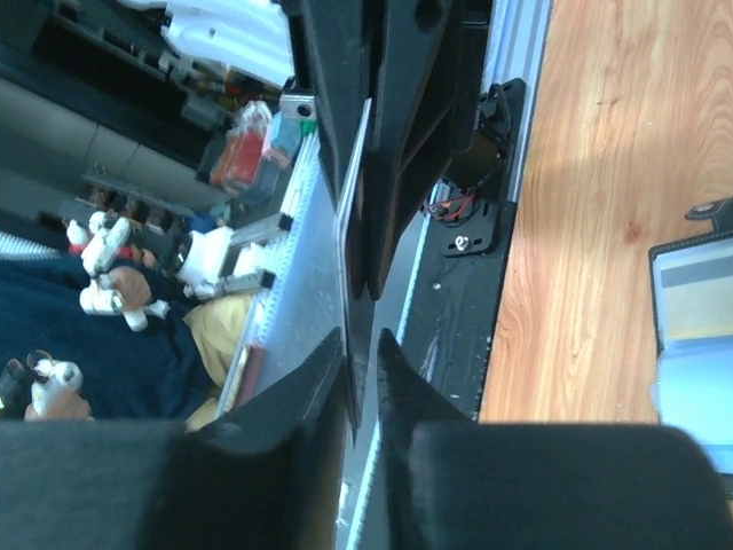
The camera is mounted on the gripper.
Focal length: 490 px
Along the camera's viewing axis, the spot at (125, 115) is 397.7 cm out.
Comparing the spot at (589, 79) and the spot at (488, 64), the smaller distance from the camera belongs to the spot at (589, 79).
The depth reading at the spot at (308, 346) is 68.9 cm.
